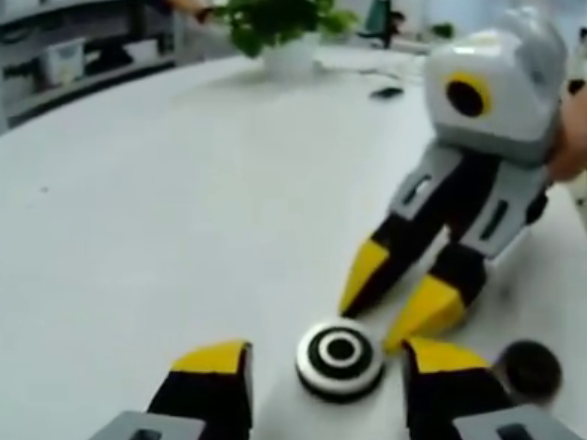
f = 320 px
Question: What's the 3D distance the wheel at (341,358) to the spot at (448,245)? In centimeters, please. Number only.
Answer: 7.8

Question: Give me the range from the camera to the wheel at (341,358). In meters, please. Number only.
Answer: 0.136

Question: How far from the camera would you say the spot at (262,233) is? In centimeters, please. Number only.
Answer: 24.5

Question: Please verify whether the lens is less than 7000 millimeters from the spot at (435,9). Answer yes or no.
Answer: Yes.

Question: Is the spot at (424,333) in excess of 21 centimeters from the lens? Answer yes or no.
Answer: No.

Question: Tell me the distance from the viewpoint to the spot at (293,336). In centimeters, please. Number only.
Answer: 16.9

